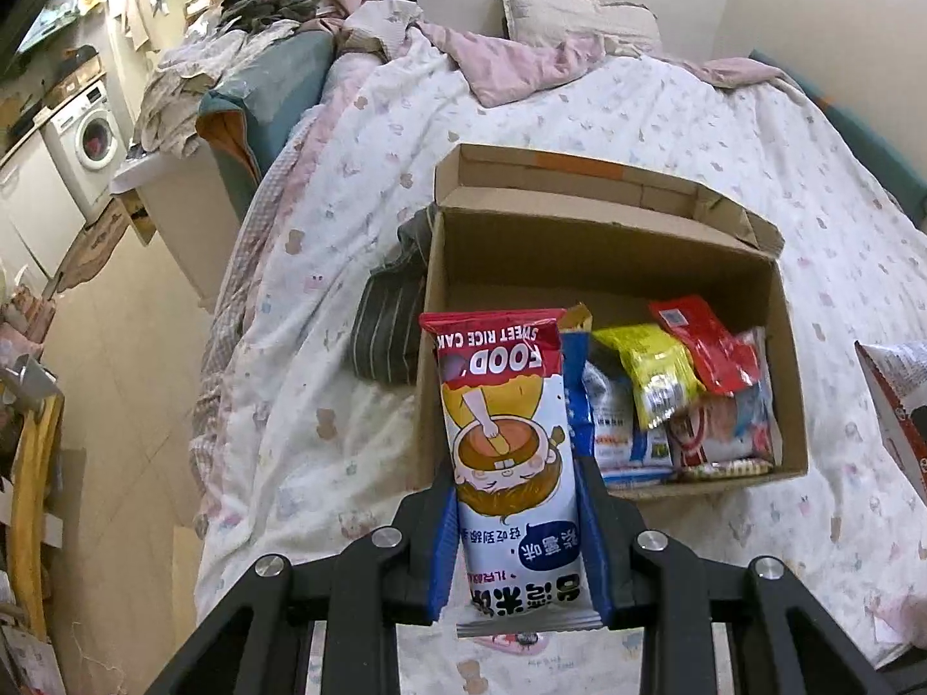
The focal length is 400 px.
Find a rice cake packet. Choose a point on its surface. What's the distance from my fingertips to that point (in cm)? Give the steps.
Where the fingertips would meet: at (517, 468), depth ≈ 13.1 cm
Rice cake packet: at (511, 459), depth ≈ 10.1 cm
Ahead = object depth − fingertip depth = 10.1 − 13.1 = -3.0 cm
Right of the fingertips ≈ -0.1 cm
Down from the fingertips ≈ -1.0 cm
Distance = √(ahead² + right² + down²) = √((-3.0)² + (-0.1)² + (-1.0)²) = 3.2 cm
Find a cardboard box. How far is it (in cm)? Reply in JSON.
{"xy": [789, 363], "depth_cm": 26.6}
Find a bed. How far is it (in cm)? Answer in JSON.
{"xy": [644, 112], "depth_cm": 63.4}
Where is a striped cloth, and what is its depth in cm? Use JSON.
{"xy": [386, 324], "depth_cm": 31.9}
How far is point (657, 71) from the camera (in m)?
0.727
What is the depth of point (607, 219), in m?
0.266
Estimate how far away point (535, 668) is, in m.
0.217
